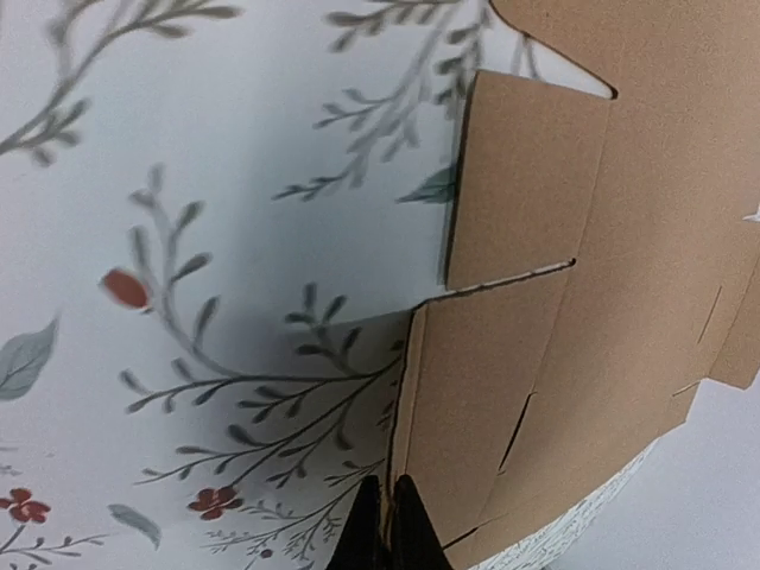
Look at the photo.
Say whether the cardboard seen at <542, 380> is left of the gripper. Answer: nope
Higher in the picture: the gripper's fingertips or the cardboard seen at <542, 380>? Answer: The cardboard seen at <542, 380> is higher in the picture.
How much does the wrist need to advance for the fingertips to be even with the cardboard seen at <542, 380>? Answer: Something like 5.8 cm.
